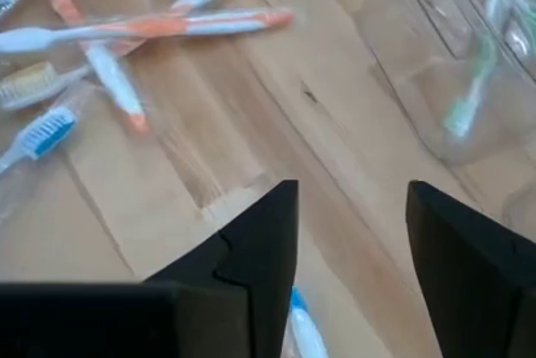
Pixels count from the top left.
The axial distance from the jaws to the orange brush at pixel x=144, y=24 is 6.6 inches.
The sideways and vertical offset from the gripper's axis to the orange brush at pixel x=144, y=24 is 4.5 inches left and 0.9 inches up.
